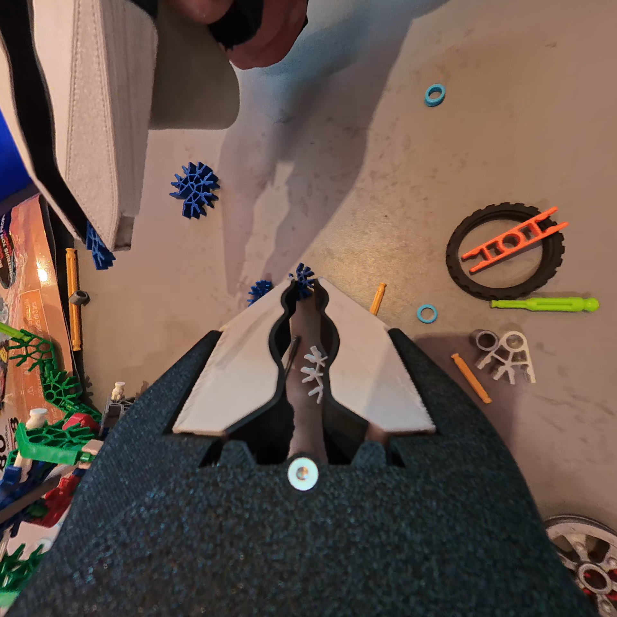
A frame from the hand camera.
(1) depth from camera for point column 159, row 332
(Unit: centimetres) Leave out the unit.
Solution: 19
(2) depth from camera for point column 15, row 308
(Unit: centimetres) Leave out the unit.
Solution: 22
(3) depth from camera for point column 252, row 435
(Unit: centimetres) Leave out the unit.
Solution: 7
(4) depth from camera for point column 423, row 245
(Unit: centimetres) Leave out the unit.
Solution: 14
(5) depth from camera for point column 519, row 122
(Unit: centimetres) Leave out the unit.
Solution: 12
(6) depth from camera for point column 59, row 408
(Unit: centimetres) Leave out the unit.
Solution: 20
